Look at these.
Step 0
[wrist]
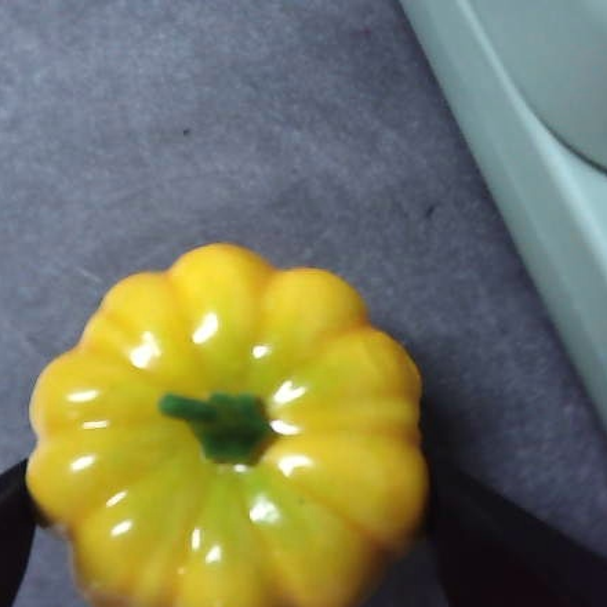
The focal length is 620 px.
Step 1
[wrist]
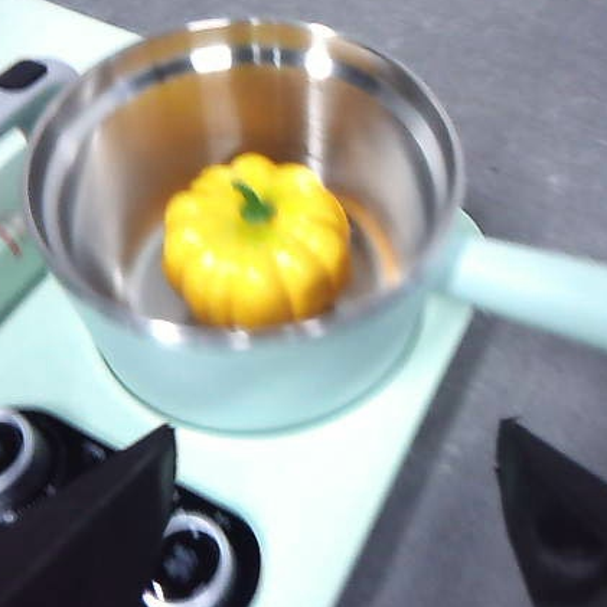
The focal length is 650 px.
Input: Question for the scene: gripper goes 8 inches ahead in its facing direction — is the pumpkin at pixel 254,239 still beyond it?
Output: No.
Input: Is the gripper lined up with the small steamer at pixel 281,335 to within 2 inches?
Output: Yes.
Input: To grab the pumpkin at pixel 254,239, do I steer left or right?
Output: Left.
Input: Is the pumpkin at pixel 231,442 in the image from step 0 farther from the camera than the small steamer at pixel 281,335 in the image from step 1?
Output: No.
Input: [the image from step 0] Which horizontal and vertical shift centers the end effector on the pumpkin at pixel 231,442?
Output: Left by 0.0 inches and up by 0.7 inches.
